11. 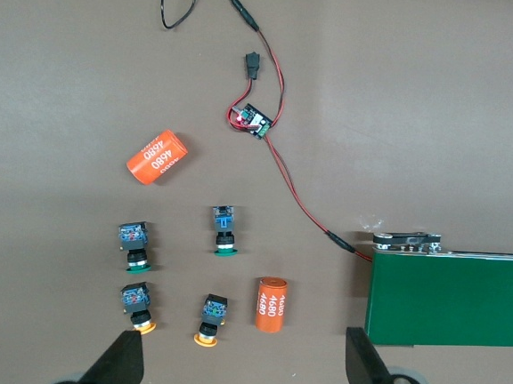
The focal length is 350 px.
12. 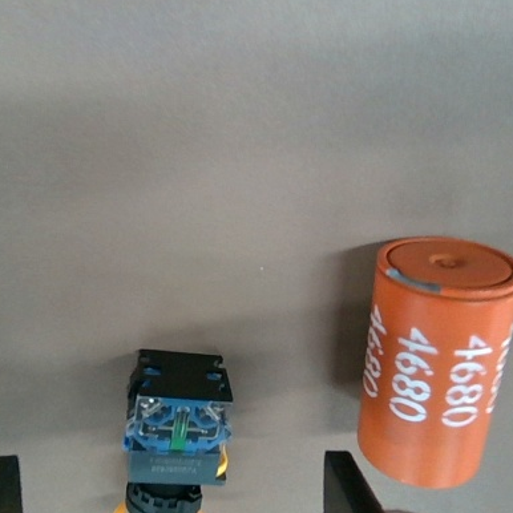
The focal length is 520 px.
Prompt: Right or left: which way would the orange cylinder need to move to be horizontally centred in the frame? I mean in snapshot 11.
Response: Right

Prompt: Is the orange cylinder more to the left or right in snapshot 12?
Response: Right

